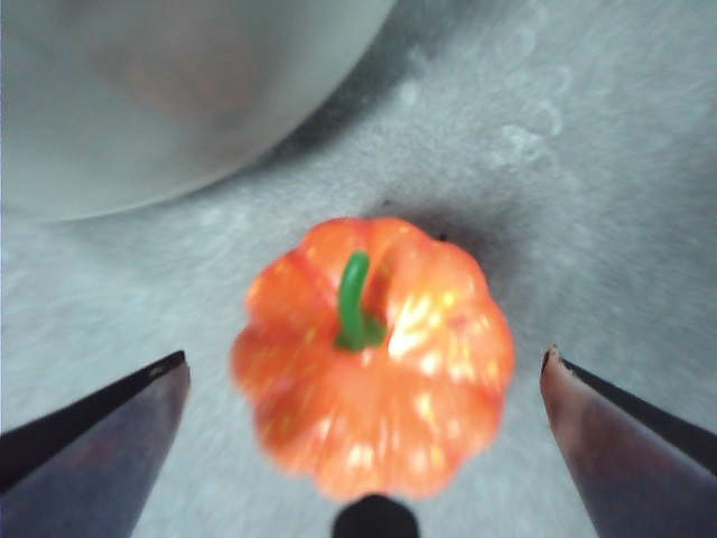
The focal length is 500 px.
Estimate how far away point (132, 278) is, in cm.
19.5
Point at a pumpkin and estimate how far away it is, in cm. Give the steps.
Pixel: (372, 355)
Edge pixels: (272, 458), (474, 261)
Size in pixels = √((474 - 272)² + (458 - 261)²) = 282 px
Actual size ≈ 7.6 cm
Depth = focal length × actual size / size in pixels = 500 × 7.6 / 282 = 13.5 cm
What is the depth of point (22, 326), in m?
0.197
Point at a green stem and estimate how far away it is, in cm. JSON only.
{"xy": [362, 331], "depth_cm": 13.0}
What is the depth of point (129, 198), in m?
0.153
